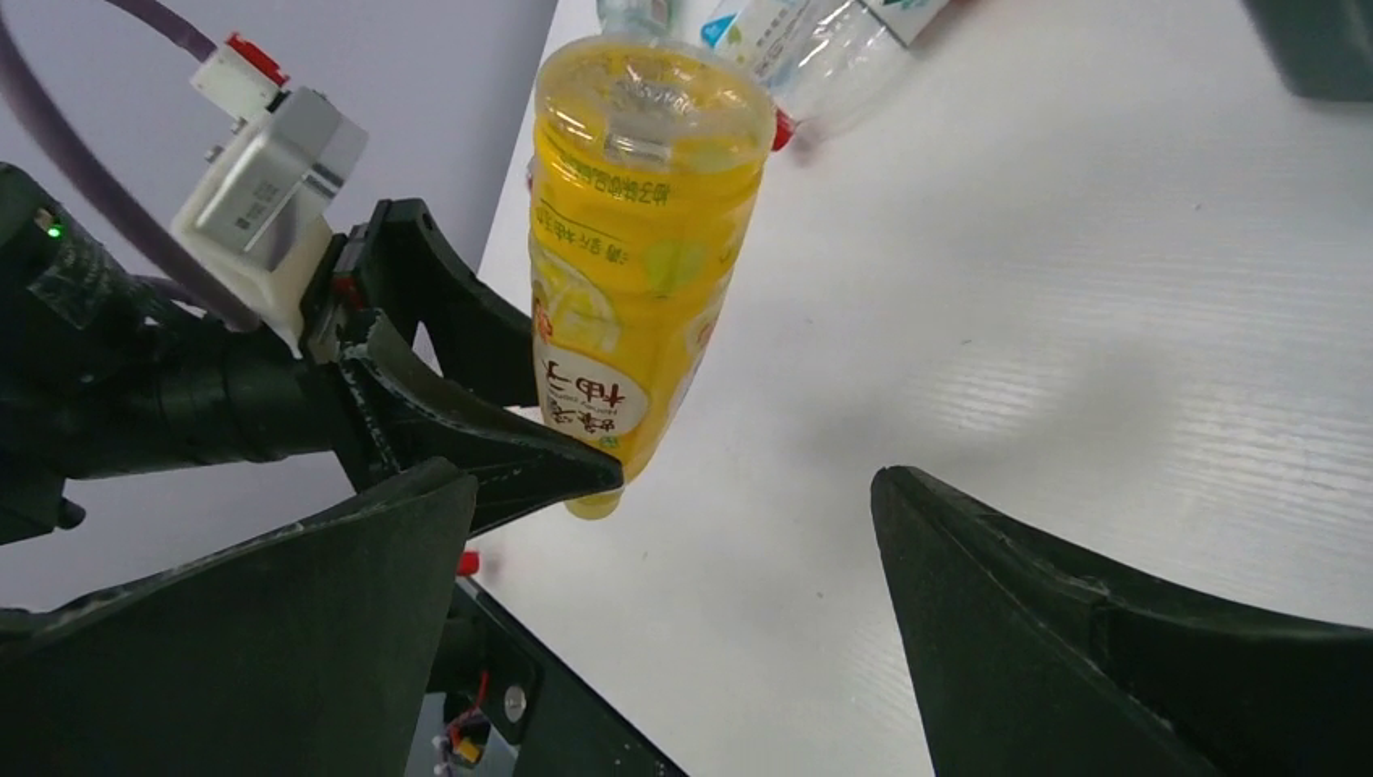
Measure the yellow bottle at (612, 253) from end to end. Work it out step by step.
Physical size ~ 14.1 cm
Edge pixels: (560, 429), (674, 44)
Size in the image = sqrt((674 - 560)**2 + (429 - 44)**2) = 402 px
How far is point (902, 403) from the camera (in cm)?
39.3
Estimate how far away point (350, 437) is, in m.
0.24
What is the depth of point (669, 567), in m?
0.50
